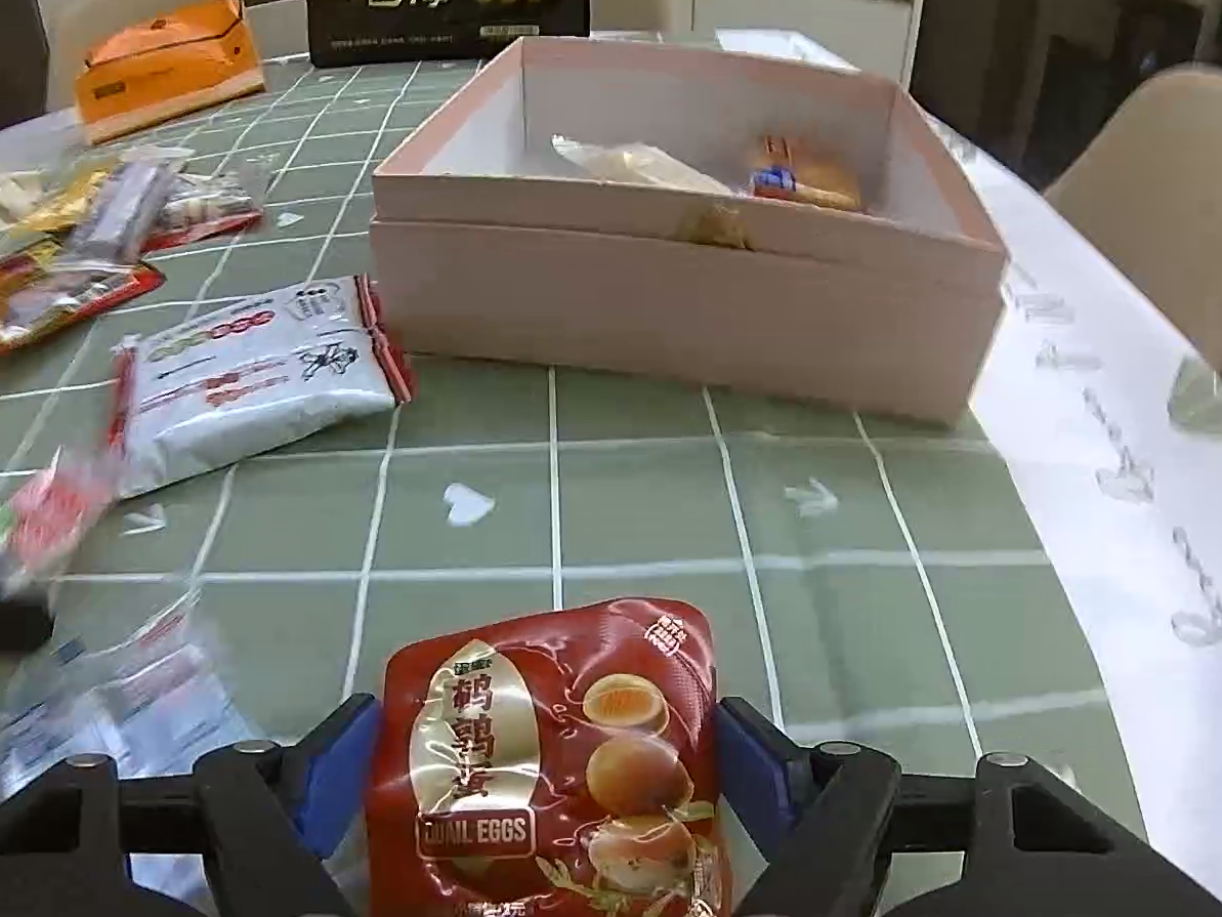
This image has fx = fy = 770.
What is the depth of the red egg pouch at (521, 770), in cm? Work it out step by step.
Physical size ≈ 5.7 cm
Endpoints: (371, 770), (716, 770)
Size in the image = 716 - 371 = 345 px
Distance from the camera = focal length × physical size / size in the image = 770 × 5.7 / 345 = 12.7 cm
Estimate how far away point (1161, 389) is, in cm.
23.0
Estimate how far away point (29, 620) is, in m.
0.17
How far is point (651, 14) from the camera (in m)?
0.77
